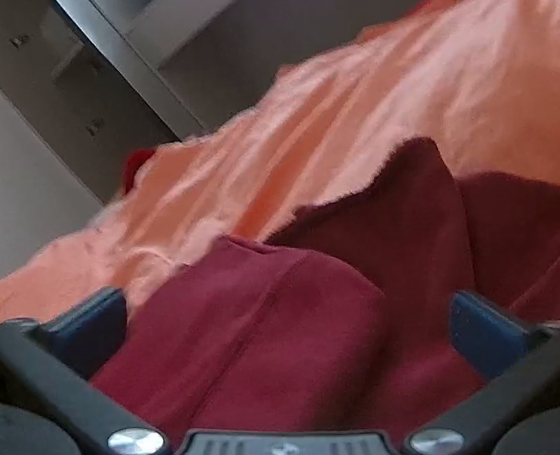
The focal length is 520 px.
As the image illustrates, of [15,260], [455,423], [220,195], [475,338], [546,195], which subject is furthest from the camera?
[15,260]

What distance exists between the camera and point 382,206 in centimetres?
25.6

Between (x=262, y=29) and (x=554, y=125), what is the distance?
2227 millimetres

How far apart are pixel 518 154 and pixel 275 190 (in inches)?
11.30

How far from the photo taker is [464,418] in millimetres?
65

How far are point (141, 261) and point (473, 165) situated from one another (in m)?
0.463

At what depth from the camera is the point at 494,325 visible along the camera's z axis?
0.351 feet

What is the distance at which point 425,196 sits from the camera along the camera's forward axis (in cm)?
23.9

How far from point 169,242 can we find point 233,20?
1.907 metres

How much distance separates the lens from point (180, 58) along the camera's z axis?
2096 mm

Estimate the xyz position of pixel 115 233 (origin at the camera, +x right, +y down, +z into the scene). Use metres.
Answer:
(-0.296, 0.014, 0.895)

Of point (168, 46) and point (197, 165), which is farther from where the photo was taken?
point (168, 46)

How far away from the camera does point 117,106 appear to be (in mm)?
2466

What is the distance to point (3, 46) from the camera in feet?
6.749

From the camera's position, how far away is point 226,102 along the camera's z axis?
7.321 feet

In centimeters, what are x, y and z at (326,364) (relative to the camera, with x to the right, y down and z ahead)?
(1.5, 4.5, 16.2)

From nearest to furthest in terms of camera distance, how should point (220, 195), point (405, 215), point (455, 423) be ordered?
point (455, 423) < point (405, 215) < point (220, 195)

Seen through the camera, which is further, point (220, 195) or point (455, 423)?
point (220, 195)

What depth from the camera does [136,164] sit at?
147.8 centimetres

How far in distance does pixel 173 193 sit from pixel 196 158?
89mm

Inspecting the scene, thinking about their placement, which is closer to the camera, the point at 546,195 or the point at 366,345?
the point at 366,345

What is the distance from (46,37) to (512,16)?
2.442 metres

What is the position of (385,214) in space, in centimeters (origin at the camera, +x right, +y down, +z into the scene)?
(5.2, -0.6, 25.2)
